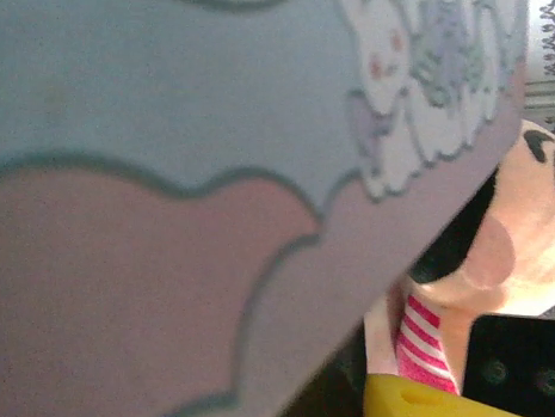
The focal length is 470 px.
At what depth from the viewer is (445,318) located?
0.24 m

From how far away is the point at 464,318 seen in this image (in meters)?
0.23

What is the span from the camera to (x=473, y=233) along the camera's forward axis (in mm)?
189

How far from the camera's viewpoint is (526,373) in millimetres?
157

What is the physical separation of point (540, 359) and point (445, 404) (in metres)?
0.10

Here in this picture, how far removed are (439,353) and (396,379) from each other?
170mm

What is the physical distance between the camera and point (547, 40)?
58.5 cm

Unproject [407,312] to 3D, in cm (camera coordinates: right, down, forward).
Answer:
(7.4, 5.9, 26.7)

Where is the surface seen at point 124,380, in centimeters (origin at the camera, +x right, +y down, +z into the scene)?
(-1.4, 1.6, 4.3)

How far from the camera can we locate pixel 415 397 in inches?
3.14

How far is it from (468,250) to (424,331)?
0.243ft

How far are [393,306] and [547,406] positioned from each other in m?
0.12

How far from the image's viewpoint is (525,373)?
0.516 ft

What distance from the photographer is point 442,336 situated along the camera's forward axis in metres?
0.24

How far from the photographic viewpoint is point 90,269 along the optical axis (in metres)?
0.04

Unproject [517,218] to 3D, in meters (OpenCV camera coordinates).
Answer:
(0.093, 0.004, 0.183)
